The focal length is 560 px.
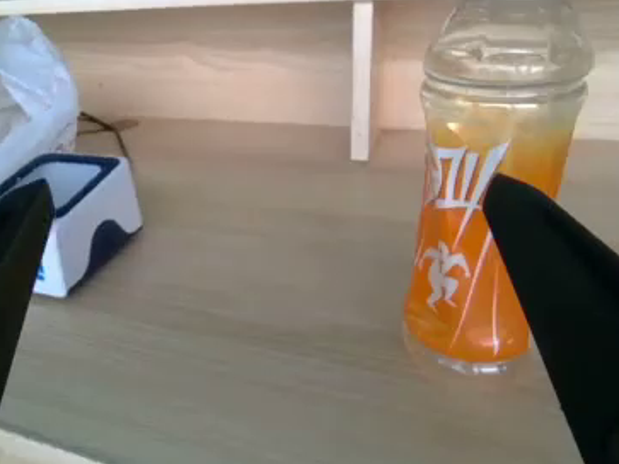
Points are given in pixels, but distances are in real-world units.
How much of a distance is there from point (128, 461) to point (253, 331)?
0.109m

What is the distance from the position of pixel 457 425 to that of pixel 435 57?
6.91 inches

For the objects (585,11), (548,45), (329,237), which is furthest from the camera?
(585,11)

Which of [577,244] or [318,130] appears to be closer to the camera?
[577,244]

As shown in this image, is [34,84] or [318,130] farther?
[318,130]

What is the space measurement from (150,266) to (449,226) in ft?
0.782

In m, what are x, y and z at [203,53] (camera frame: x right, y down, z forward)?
(-0.130, -0.218, 0.668)

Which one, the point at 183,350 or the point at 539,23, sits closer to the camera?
the point at 539,23

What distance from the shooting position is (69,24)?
2.332 feet

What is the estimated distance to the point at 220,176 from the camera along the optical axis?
560 millimetres

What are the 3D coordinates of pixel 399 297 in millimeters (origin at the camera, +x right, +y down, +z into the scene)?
(57, 42, 375)

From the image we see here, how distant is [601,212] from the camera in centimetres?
46.3

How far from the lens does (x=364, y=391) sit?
1.008 ft

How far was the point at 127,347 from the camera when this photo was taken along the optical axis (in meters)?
0.340

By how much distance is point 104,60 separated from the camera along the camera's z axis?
0.724 m

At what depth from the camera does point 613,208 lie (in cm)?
46.7

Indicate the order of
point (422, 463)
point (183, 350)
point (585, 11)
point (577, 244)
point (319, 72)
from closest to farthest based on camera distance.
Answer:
1. point (577, 244)
2. point (422, 463)
3. point (183, 350)
4. point (585, 11)
5. point (319, 72)

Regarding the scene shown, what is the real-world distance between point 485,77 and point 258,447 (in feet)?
0.649

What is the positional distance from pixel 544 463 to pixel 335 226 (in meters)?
0.236

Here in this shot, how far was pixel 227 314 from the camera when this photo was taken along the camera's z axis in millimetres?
365

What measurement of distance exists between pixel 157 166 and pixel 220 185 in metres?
0.099

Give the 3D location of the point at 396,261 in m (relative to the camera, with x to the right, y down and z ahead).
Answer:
(0.060, 0.021, 0.413)

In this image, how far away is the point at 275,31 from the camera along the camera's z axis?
24.65 inches
